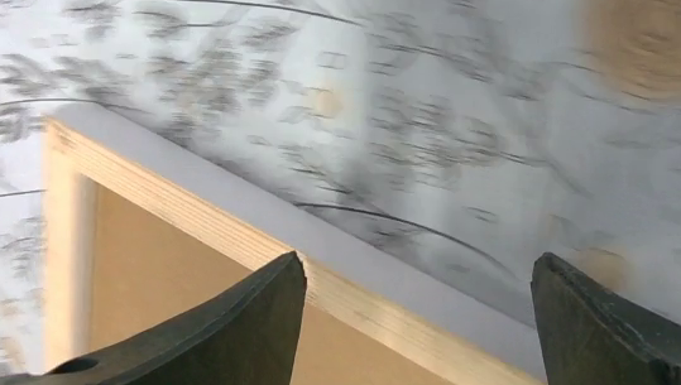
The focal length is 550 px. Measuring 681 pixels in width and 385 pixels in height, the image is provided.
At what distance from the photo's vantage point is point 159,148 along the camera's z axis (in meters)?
0.199

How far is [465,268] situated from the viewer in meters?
0.161

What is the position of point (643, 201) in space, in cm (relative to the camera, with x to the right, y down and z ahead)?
(7.7, 0.2, 12.9)

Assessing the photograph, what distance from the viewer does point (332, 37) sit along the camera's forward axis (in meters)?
0.159

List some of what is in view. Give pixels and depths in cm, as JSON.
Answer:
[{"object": "floral worktop", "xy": [637, 115], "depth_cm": 12.4}]

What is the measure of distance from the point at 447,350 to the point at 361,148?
6.4cm

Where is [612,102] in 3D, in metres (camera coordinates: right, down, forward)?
(0.067, -0.022, 0.126)

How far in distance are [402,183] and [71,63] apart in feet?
0.444

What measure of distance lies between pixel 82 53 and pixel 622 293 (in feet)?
0.651

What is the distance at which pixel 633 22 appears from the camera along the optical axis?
0.118 m

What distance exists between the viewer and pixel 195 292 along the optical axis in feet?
0.697

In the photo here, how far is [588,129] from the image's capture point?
131mm

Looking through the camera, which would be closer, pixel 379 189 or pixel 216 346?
pixel 216 346

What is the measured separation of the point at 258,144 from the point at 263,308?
8.1 centimetres

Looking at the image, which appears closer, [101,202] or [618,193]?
[618,193]

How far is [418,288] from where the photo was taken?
16.3cm

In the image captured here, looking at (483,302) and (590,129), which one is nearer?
(590,129)

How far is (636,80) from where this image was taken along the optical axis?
0.399ft
